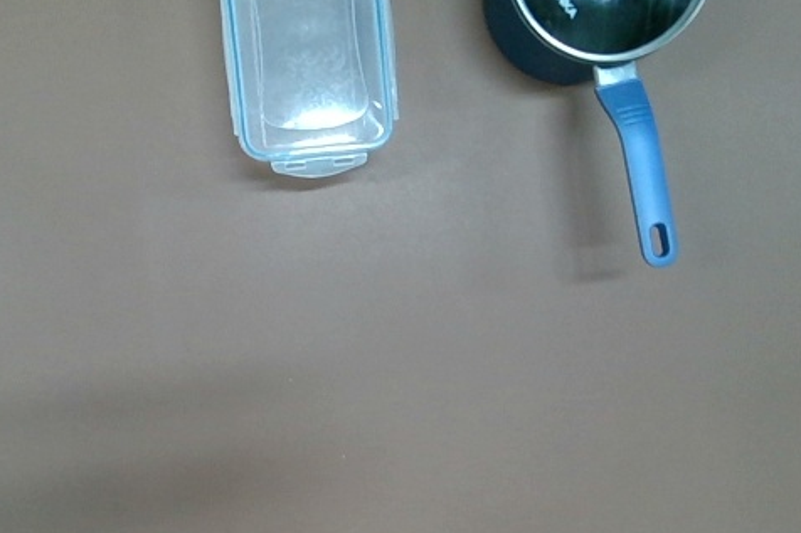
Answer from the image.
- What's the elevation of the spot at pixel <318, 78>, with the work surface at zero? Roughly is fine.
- 57 mm
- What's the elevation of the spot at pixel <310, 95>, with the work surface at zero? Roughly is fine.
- 57 mm
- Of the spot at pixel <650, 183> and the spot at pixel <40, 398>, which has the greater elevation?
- the spot at pixel <650, 183>
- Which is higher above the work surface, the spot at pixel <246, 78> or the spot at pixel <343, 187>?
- the spot at pixel <246, 78>
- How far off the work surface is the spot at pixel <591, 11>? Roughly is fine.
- 81 mm
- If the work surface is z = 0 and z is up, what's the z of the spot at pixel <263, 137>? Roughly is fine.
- 60 mm
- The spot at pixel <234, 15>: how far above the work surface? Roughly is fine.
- 63 mm
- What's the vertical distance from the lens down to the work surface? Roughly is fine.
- 632 mm
